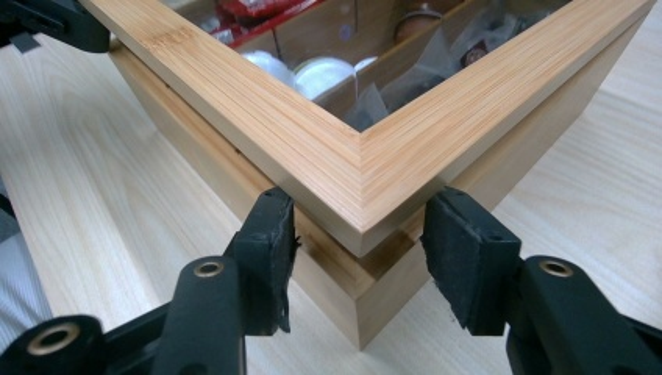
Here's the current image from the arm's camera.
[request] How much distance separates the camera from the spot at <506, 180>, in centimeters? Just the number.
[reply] 17.8
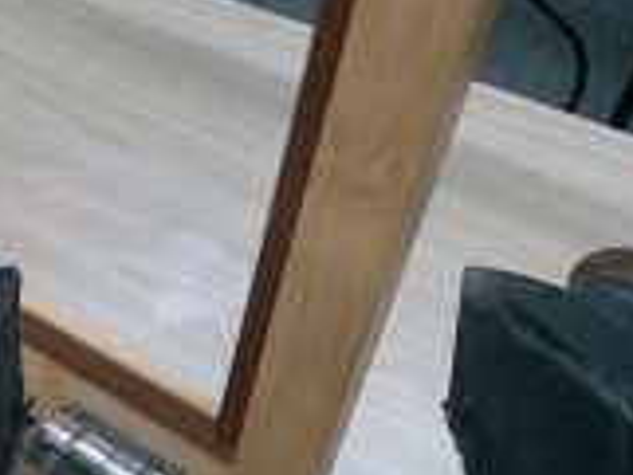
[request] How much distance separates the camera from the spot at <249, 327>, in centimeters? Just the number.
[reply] 16.5
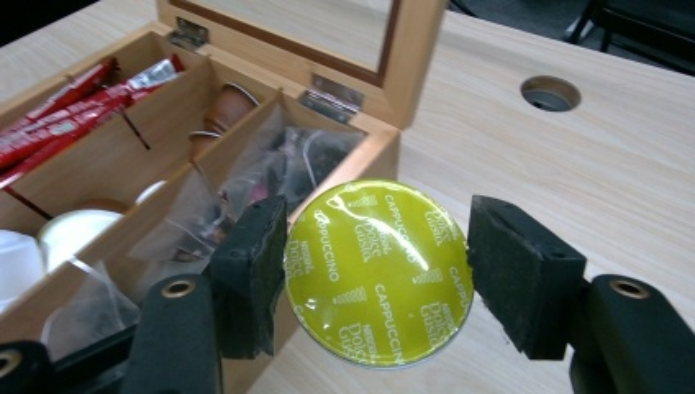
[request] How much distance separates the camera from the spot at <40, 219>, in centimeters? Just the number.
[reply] 20.4
